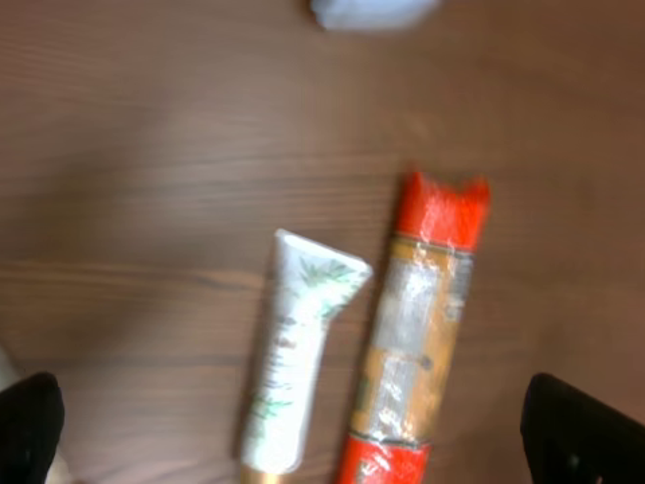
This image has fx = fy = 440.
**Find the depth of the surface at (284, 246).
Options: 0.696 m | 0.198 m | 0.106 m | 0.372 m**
0.372 m

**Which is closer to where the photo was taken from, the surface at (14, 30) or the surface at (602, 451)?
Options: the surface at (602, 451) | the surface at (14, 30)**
the surface at (602, 451)

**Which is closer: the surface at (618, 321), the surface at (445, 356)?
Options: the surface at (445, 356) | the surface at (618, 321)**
the surface at (445, 356)

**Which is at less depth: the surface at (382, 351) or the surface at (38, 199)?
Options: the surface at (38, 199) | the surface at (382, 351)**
the surface at (38, 199)

